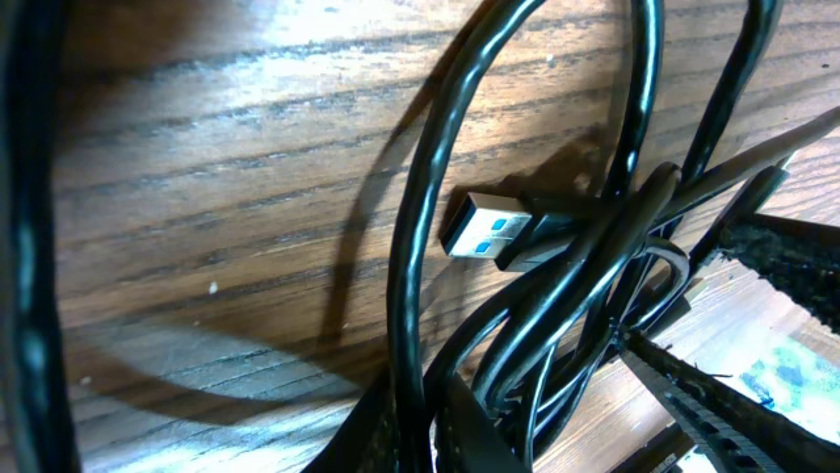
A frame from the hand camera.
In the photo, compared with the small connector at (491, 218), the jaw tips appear lower.
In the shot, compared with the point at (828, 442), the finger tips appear higher.
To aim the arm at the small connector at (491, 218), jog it 1.3 centimeters to the right and 4.2 centimeters up.
